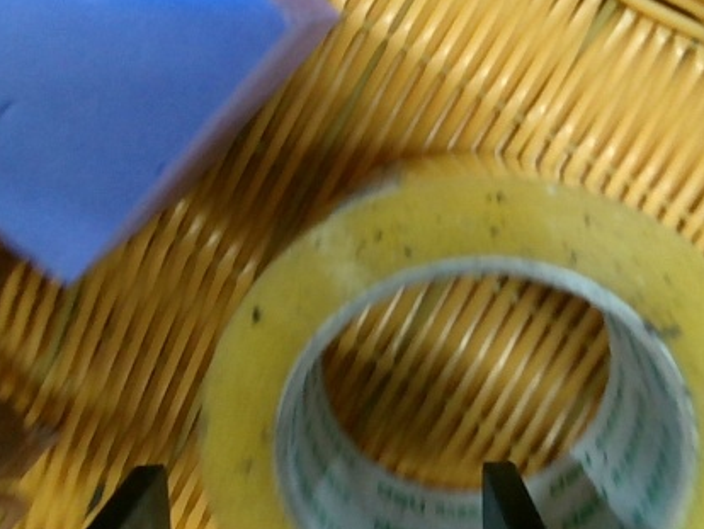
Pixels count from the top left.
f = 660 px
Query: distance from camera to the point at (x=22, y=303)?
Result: Somewhere near 7.0 in.
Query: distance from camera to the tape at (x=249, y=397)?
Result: Somewhere near 5.1 in.
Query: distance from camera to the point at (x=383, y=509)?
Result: Somewhere near 6.6 in.
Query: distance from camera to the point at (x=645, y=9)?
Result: Somewhere near 5.7 in.
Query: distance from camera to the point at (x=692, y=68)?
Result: Somewhere near 5.9 in.
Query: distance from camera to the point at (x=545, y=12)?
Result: Somewhere near 5.8 in.
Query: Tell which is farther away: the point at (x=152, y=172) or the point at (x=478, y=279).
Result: The point at (x=478, y=279) lies farther out.
